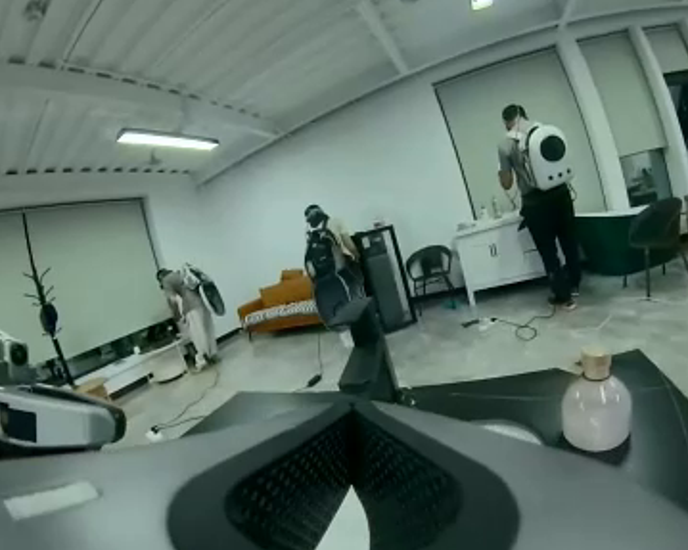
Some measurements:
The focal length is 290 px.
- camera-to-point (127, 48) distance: 1.51 m
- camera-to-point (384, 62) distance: 2.82 m
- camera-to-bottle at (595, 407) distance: 0.22 m
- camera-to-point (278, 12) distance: 1.72 m
